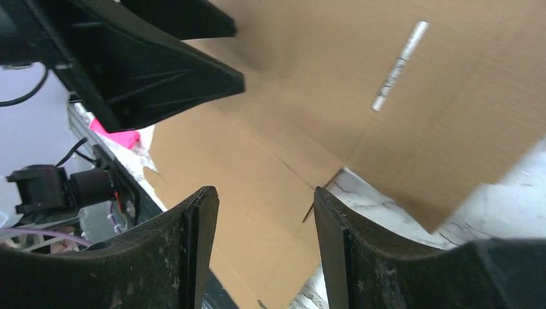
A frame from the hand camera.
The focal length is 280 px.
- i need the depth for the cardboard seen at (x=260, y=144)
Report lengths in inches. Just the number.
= 9.1
